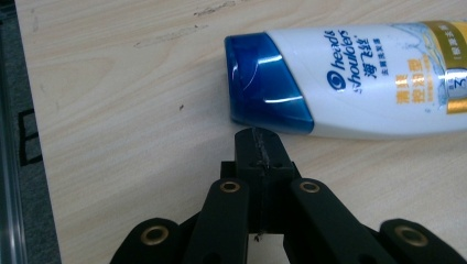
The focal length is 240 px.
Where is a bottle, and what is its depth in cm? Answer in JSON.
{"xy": [373, 83], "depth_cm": 10.7}
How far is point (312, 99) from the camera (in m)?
0.108
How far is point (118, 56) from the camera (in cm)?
14.9
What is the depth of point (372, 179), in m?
0.126
